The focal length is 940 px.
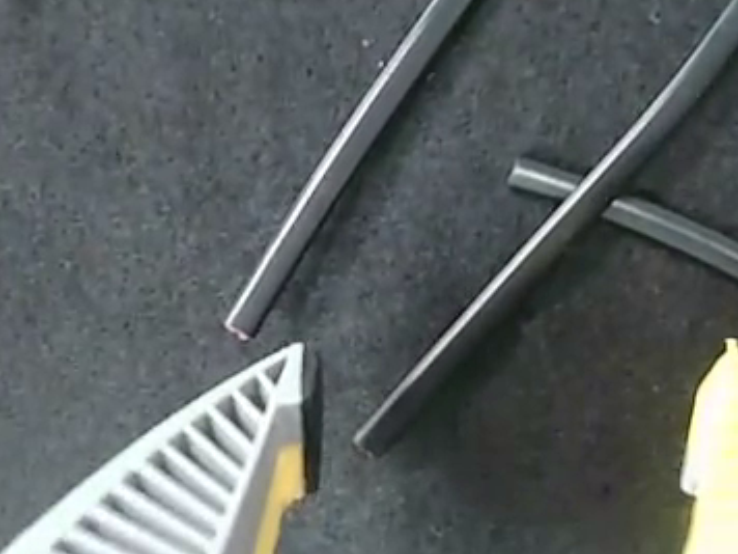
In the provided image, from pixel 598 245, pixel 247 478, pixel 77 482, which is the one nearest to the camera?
pixel 247 478

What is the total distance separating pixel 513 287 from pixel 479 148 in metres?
0.021

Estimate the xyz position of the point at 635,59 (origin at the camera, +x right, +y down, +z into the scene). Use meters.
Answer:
(0.037, -0.030, 0.130)

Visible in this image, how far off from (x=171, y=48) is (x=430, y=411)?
7.0cm

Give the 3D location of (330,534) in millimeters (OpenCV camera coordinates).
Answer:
(-6, 37, 140)

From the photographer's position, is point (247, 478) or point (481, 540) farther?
point (481, 540)

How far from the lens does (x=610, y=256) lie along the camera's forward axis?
13.0 cm

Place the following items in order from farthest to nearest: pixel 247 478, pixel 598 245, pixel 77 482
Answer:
pixel 77 482, pixel 598 245, pixel 247 478

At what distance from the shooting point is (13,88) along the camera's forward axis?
0.156 m

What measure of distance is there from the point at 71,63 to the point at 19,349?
4.8 cm

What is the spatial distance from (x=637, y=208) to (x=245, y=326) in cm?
6.0

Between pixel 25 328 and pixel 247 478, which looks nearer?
pixel 247 478

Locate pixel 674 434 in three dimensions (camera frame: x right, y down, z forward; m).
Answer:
(0.041, 0.021, 0.128)

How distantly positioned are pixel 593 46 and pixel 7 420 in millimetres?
109

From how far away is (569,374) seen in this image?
0.431 feet

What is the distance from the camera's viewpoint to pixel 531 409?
0.133 m

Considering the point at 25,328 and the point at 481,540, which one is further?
the point at 25,328

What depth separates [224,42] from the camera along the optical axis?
0.146 m

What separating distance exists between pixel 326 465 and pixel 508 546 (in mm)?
28

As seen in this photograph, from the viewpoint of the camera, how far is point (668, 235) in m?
0.128

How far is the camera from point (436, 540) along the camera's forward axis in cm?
13.6

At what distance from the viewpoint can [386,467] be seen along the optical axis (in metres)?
0.138

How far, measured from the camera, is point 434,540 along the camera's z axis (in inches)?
5.35
